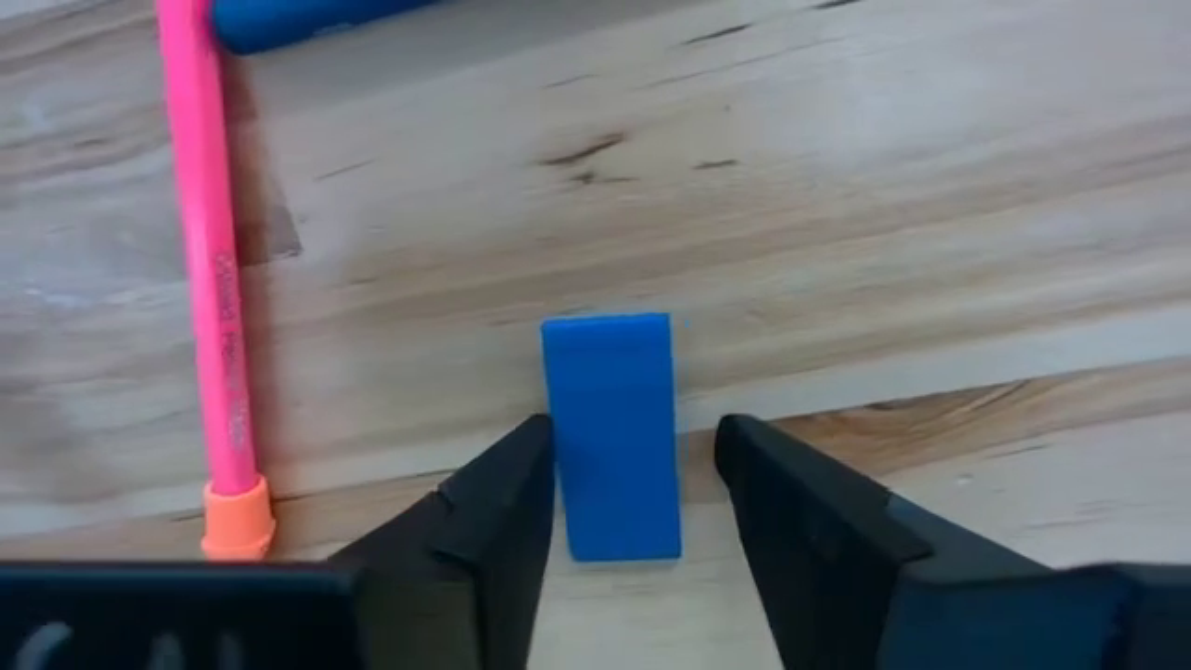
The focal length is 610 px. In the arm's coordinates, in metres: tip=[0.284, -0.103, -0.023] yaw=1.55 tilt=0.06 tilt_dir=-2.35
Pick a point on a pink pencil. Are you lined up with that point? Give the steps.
Pink pencil: pixel (211, 280)
Spot straight below the gripper: (655, 445)
Gap right in the image ~ -0.070 m
Gap up in the image ~ 0.033 m
Image right, in the arm's axes = (cos(yaw), sin(yaw)) = (cos(1.55), sin(1.55)) = (0.021, 1.000)
Image up, in the arm's axes = (-sin(yaw), cos(yaw)) = (-1.000, 0.021)
Move = gap right * image right + gap up * image up = -0.070 * (0.021, 1.000) + 0.033 * (-1.000, 0.021) = (-0.034, -0.069) m
Target = tip + move = (0.284, -0.103) + (-0.034, -0.069) = (0.250, -0.172) m
Length of the move = sqrt((-0.034)**2 + (-0.069)**2) = 0.077 m
Lined up (within 0.02 m)? 0.077 >= 0.02, so no
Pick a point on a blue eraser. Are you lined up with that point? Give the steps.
Blue eraser: pixel (611, 438)
Spot straight below the gripper: (655, 445)
Gap right in the image ~ -0.007 m
Gap up in the image ~ 0.008 m
Image right, in the arm's axes = (cos(yaw), sin(yaw)) = (cos(1.55), sin(1.55)) = (0.021, 1.000)
Image up, in the arm's axes = (-sin(yaw), cos(yaw)) = (-1.000, 0.021)
Move = gap right * image right + gap up * image up = -0.007 * (0.021, 1.000) + 0.008 * (-1.000, 0.021) = (-0.008, -0.007) m
Target = tip + move = (0.284, -0.103) + (-0.008, -0.007) = (0.276, -0.110) m
Length of the move = sqrt((-0.008)**2 + (-0.007)**2) = 0.011 m
Lined up (within 0.02 m)? 0.011 < 0.02, so yes
